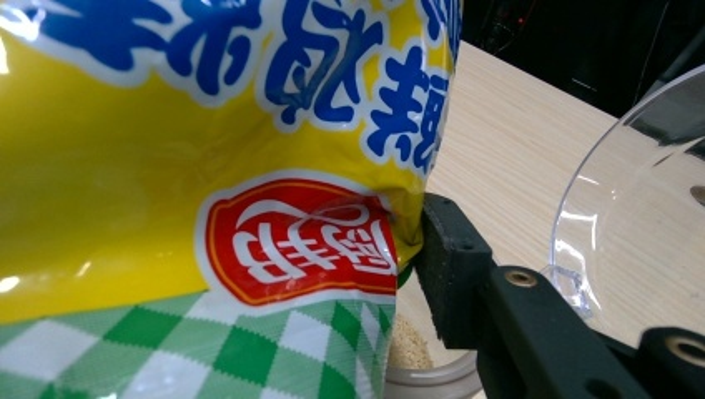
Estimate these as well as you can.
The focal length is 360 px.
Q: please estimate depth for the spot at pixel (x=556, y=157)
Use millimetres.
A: 373
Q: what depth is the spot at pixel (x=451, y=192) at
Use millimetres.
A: 304
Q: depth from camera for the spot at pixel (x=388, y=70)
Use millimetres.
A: 80
